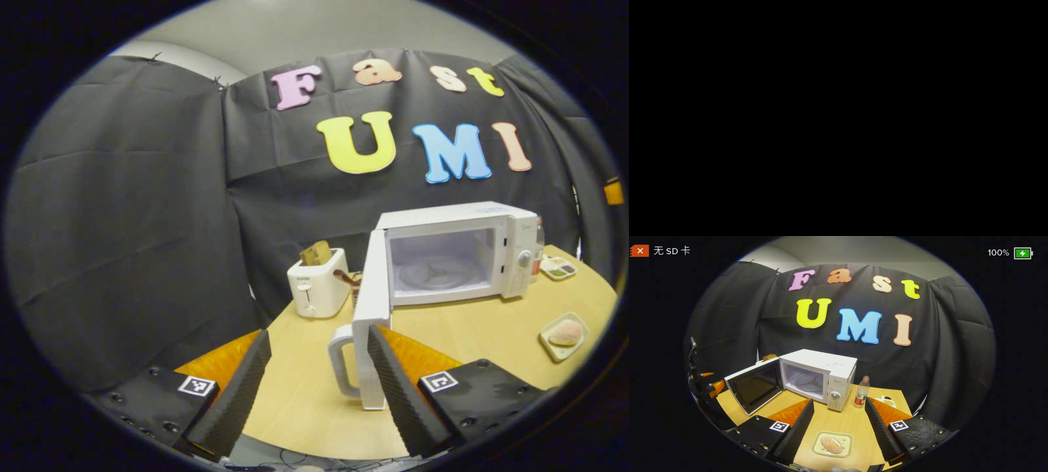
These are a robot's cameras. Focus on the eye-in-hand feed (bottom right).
Can you measure the free door near (753, 389) to the spot at pixel (923, 333)?
=> Just about 122.6 cm.
Can you measure the spot at pixel (757, 317) to the spot at pixel (785, 345)?
=> Just about 51.4 cm.
Can you measure the spot at pixel (905, 380) to the spot at pixel (819, 400)?
=> Just about 73.8 cm.
Can you measure the spot at pixel (865, 313) to the spot at pixel (761, 327)?
=> Just about 104.6 cm.
Less than 70 cm from the camera: is that where the free door near (753, 389) is? Answer yes or no.
=> yes
Work out how far the spot at pixel (905, 380) is from the camera's viewpoint.
=> 77.0 cm from the camera.
At what distance from the camera does the spot at pixel (865, 313) appear?
=> Roughly 74.7 cm from the viewpoint.
If I'm looking through this camera, how far away is the spot at pixel (761, 327)?
=> It's about 85.6 cm away.
